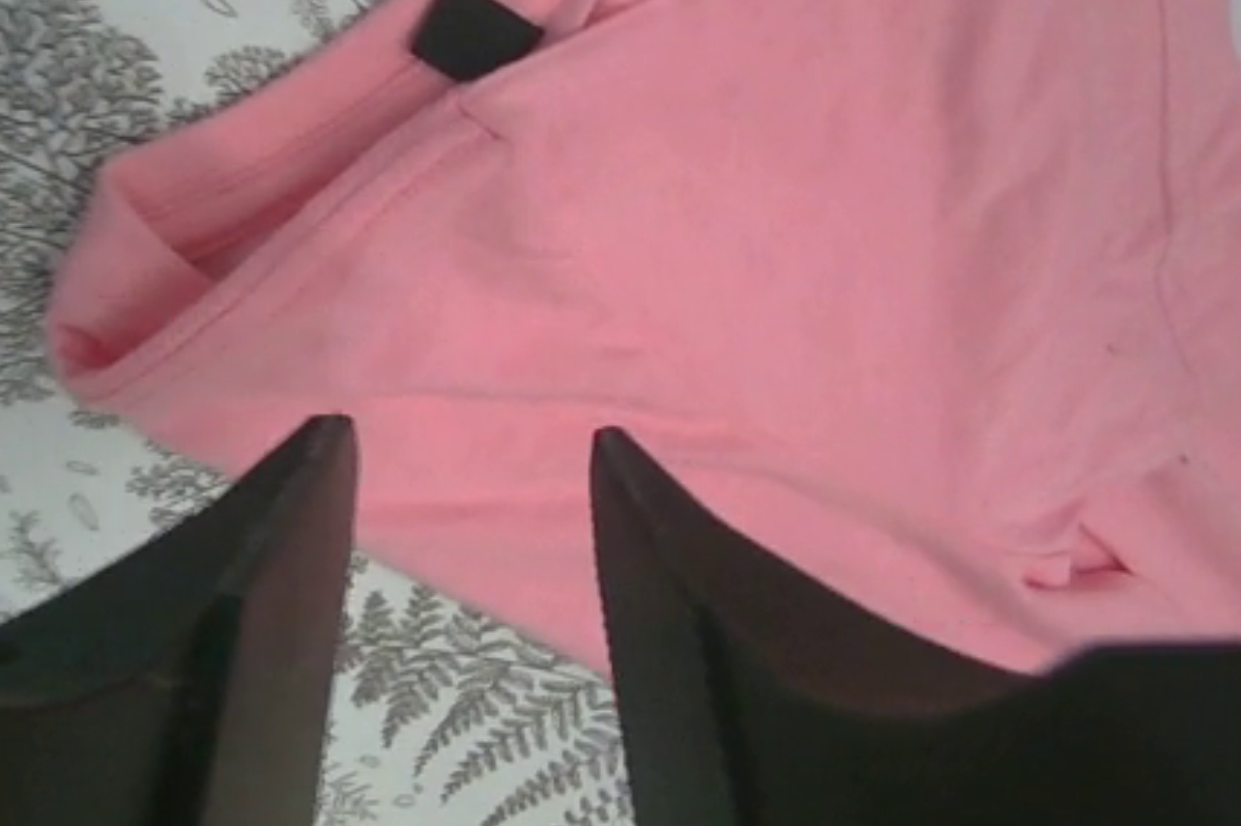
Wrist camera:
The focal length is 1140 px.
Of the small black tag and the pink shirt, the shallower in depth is the small black tag.
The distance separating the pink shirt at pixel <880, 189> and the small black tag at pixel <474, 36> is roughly 10.5 centimeters.
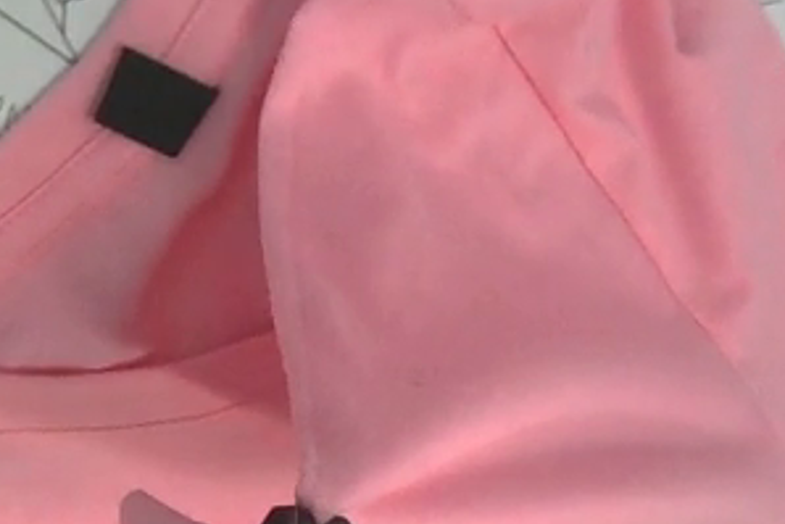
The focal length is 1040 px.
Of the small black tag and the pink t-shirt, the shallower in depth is the small black tag.
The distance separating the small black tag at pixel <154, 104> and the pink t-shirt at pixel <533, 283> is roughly 10.5 centimeters.
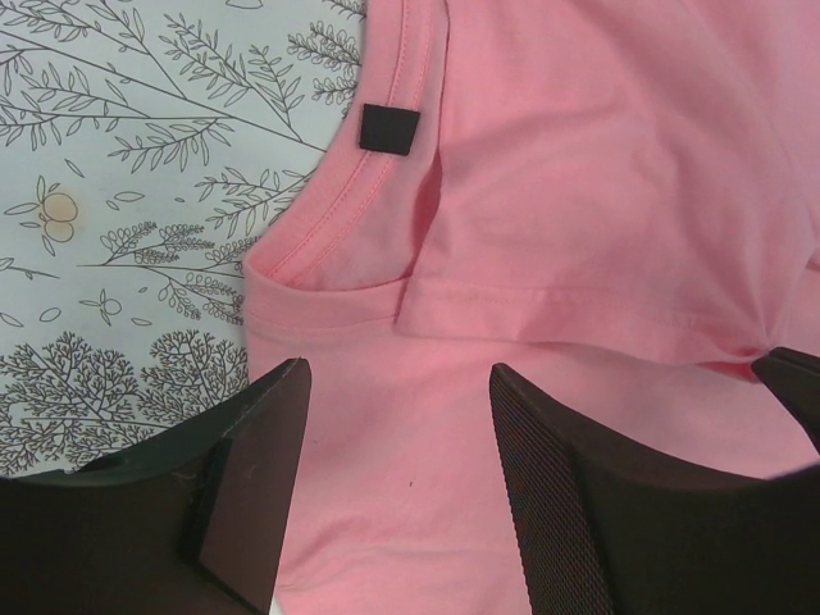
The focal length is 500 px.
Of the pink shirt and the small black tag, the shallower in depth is the small black tag.
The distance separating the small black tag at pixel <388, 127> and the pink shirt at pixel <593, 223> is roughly 9.6 centimeters.
